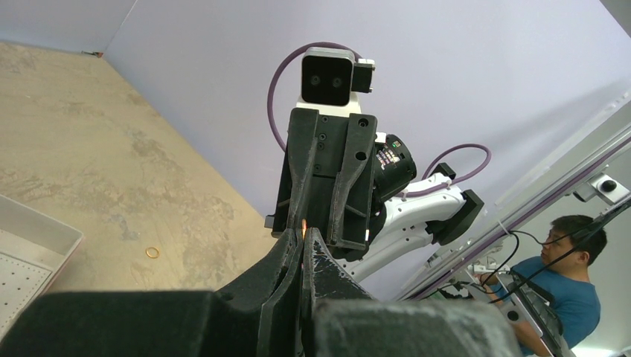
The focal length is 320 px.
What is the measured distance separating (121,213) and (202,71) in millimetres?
444

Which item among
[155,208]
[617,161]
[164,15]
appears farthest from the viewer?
[164,15]

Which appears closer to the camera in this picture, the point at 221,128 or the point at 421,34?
the point at 421,34

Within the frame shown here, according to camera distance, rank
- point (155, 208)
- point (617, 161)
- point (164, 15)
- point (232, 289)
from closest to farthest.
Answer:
point (232, 289) → point (155, 208) → point (617, 161) → point (164, 15)

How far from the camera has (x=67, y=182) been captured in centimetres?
49.3

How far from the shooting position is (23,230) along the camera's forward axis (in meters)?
0.348

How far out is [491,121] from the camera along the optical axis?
2.525ft

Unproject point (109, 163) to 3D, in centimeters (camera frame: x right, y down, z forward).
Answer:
(-38.9, -3.2, 58.3)

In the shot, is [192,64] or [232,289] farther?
[192,64]

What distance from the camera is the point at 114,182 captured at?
562 mm

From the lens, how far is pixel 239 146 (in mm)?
842

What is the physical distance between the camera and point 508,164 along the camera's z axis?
2.600ft

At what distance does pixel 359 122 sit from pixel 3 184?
0.487 m

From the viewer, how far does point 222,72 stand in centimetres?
80.9

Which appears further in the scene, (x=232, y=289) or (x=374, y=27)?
(x=374, y=27)

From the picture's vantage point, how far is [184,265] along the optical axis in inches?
21.56

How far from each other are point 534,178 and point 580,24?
0.354 meters

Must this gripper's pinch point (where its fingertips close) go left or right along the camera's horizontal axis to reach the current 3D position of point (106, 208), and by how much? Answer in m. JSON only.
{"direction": "left", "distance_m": 0.338}

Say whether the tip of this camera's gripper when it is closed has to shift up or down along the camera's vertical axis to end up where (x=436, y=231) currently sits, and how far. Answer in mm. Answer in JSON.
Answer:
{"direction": "down", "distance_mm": 58}

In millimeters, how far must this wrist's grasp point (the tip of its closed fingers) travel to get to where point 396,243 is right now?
413

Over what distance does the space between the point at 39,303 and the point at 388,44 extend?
81.3 centimetres

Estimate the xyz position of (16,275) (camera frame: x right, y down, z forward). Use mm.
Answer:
(-284, 88, 297)

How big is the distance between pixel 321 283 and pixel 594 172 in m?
0.841

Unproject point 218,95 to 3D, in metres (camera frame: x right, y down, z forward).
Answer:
(-0.263, -0.222, 0.823)

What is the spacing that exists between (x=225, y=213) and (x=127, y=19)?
22.87 inches

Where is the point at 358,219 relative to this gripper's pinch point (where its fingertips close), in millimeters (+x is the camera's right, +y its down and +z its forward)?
(35, 2, 78)

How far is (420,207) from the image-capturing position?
0.442 metres
